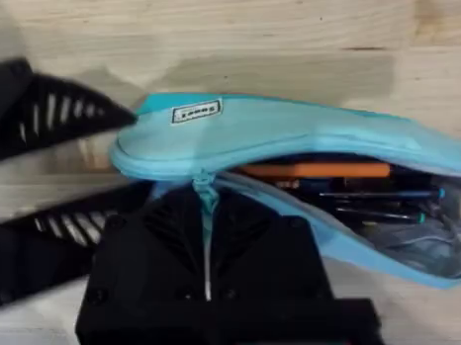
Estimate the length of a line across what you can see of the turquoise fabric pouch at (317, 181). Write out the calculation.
Real size ~ 22.0 cm
Opposite edges: (115, 141), (459, 210)
Size in the image = sqrt((459 - 115)**2 + (210 - 141)**2) = 351 px
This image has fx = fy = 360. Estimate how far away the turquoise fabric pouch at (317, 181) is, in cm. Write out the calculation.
Distance = focal length * real size / size in the image = 360 * 22.0 / 351 = 22.6 cm
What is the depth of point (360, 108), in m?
0.269
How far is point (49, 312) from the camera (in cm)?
31.1
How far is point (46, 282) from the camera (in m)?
0.174
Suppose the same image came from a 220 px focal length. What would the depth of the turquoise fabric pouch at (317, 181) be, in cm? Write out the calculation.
Distance = focal length * real size / size in the image = 220 * 22.0 / 351 = 13.8 cm
